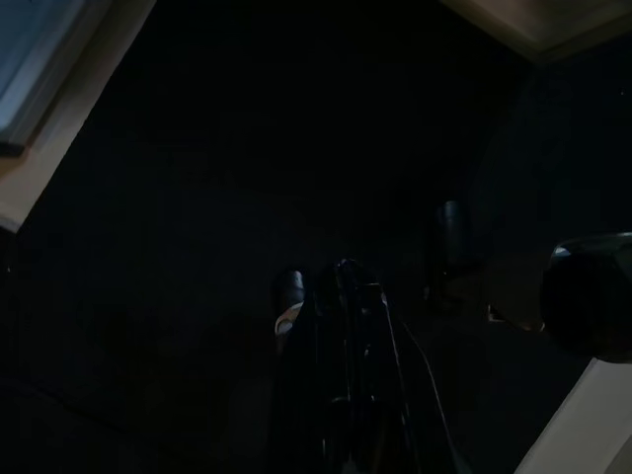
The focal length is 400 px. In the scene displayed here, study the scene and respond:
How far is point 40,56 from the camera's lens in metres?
0.514

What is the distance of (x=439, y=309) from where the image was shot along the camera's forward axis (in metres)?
0.636

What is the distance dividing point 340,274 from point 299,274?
53.0cm

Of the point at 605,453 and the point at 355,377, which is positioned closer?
the point at 355,377

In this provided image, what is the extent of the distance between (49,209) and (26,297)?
0.134m

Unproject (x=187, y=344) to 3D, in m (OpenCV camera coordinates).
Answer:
(-0.206, 0.171, 0.611)

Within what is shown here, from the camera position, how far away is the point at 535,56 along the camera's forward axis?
2.076 ft

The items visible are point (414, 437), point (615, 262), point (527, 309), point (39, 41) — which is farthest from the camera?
point (39, 41)

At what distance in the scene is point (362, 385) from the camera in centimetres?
6.8

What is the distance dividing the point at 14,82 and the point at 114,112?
116 mm

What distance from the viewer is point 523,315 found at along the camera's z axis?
368mm

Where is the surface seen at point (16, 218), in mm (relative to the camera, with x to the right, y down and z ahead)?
(-432, -19, 560)

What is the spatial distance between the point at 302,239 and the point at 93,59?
0.385 m

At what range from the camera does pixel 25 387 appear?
583 mm

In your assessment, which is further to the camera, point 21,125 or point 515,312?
point 21,125

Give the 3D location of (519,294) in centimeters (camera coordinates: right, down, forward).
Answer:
(18.6, 5.8, 37.3)

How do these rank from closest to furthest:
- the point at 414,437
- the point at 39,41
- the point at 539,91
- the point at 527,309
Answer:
the point at 414,437
the point at 527,309
the point at 39,41
the point at 539,91

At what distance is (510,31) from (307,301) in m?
0.678

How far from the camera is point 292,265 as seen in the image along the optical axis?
0.623 meters

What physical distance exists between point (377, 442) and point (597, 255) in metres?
0.290

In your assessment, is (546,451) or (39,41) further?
(546,451)

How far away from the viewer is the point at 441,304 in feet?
2.058

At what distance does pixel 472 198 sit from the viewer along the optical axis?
64.8 centimetres
